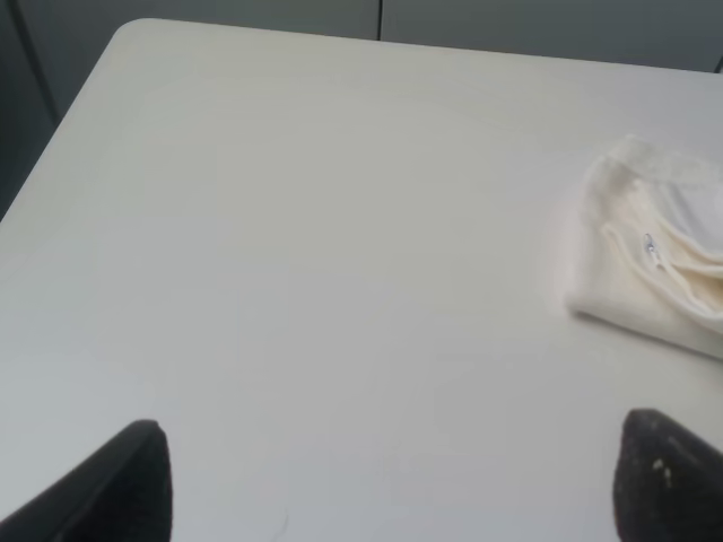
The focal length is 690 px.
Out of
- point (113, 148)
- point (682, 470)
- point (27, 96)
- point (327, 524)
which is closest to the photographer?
point (682, 470)

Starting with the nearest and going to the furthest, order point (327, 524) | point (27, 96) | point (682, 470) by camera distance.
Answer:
point (682, 470) < point (327, 524) < point (27, 96)

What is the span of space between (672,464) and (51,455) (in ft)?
1.179

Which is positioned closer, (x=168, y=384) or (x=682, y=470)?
(x=682, y=470)

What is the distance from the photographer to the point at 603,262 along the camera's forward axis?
48.1 centimetres

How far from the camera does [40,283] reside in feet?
1.492

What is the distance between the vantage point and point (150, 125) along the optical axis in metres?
0.567

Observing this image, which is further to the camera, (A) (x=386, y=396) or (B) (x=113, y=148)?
(B) (x=113, y=148)

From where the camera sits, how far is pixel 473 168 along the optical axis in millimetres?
559

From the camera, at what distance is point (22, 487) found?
364 mm

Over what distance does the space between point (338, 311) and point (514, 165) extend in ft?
0.692

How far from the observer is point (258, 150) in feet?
1.824

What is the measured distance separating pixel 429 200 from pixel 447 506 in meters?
0.240

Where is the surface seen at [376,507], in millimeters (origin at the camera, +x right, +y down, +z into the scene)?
(9, 129, 370)

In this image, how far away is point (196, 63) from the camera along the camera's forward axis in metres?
0.626

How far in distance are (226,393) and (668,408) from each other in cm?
26.9

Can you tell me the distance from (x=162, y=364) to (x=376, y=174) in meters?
0.227

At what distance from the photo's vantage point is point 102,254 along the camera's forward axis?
18.69 inches

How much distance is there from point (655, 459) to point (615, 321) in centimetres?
37.8

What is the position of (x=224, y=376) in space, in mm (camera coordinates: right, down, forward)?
(-82, 66, 417)

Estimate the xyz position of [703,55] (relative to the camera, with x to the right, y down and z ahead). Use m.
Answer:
(0.373, -0.230, 0.753)

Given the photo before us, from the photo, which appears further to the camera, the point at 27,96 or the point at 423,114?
the point at 27,96

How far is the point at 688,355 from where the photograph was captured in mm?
451
